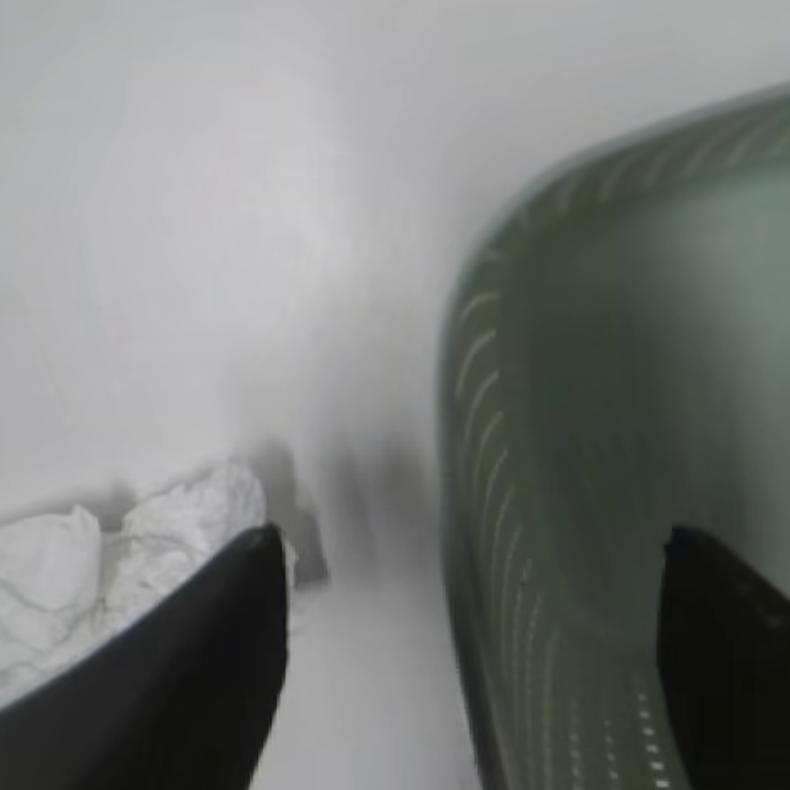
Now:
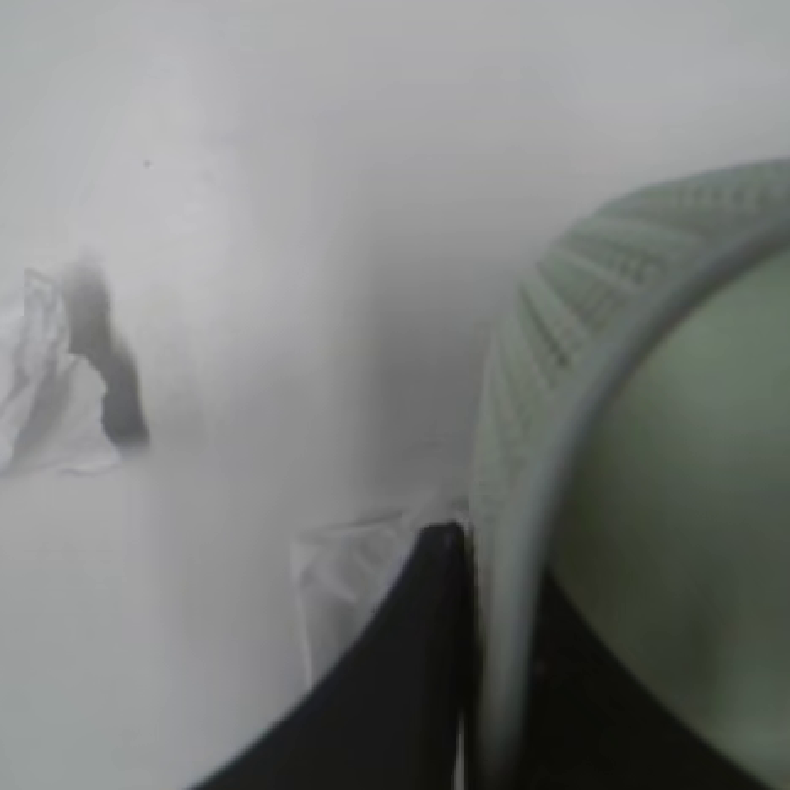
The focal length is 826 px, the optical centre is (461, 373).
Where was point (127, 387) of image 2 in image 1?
[311, 538]
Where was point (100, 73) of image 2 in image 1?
[283, 254]
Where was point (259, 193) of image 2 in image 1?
[426, 354]
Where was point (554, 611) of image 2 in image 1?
on the gripper
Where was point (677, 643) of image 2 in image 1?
out of view
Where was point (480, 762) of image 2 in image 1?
on the gripper
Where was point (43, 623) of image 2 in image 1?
hidden
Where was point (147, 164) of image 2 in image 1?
[325, 334]
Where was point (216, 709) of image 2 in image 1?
out of view
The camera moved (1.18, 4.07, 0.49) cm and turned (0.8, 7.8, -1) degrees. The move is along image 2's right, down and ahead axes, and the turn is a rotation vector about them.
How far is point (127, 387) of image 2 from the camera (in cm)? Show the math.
In image 1: (311, 538)
Lens distortion: small
With the camera's turn undone = (311, 538) rotated by (-0.8, -7.8, 1) degrees = (187, 552)
Shift in y = 552 - 387 = 165 px
Pixels from centre = 552 - 373 = 179 px
Depth = (focal length · move down - pixels from centre · move ahead) / shift = (826 · 4.07 - 179 · 0.49) / 165 = (3361.82 - 87.71) / 165 = 3274.11 / 165 = 19.8 cm
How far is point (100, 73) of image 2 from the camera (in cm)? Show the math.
In image 1: (283, 254)
Lens distortion: small
With the camera's turn undone = (283, 254) rotated by (-0.8, -7.8, 1) degrees = (164, 257)
Shift in y = 257 - 73 = 184 px
Pixels from centre = 257 - 373 = -116 px
Depth = (focal length · move down - pixels from centre · move ahead) / shift = (826 · 4.07 - (-116) · 0.49) / 184 = (3361.82 - (-56.84)) / 184 = 3418.66 / 184 = 18.6 cm
